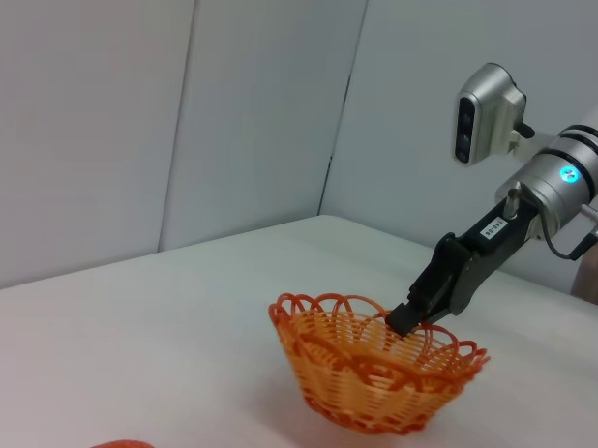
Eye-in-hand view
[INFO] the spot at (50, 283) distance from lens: 20 inches
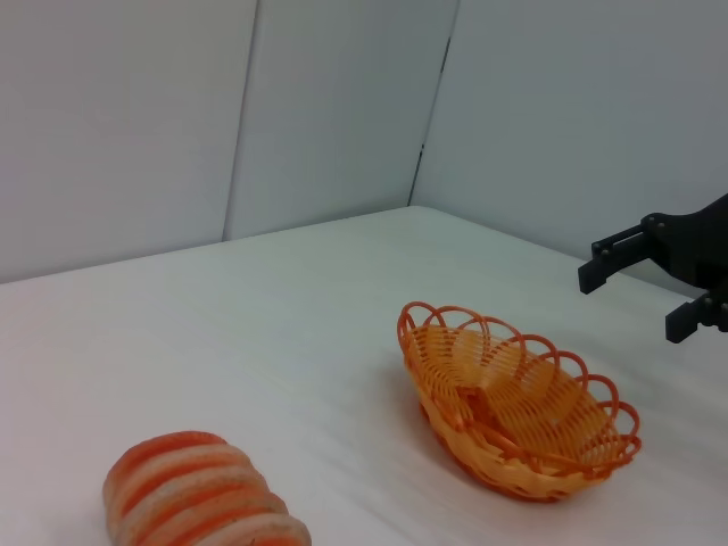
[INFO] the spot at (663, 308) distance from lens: 29 inches
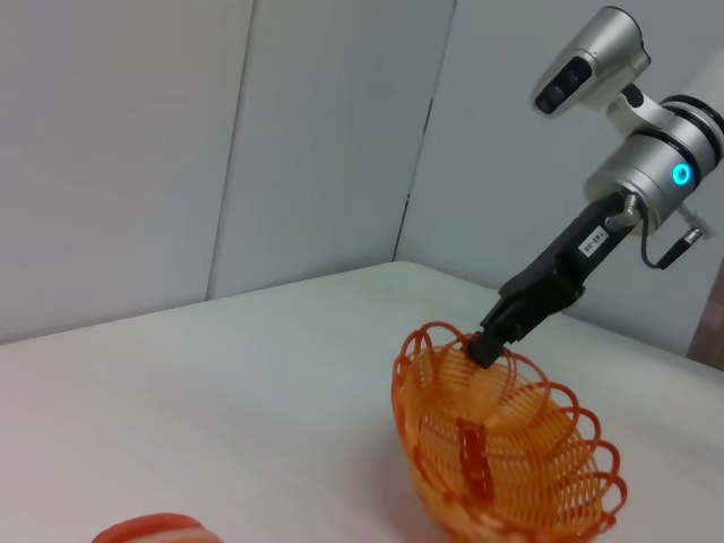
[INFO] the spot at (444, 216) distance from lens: 37 inches
